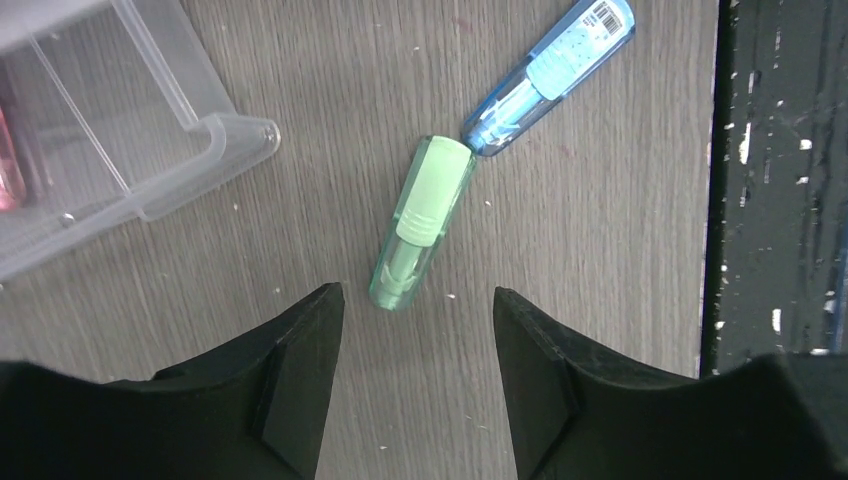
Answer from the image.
Question: Looking at this photo, what's the depth of the barcode label at (608,19)? Round it. Tell me briefly.
Answer: 18 cm from the camera.

Question: Find the distance between the green pen at (443,164) and the camera. Round it. Tell me briefly.
Answer: I'd say 19 cm.

Question: The green pen at (443,164) less wide than 1.3 cm? Return a boolean.
Answer: false

Question: Compute the real length of the green pen at (443,164). Round it. Tell me briefly.
Answer: Around 8 cm long.

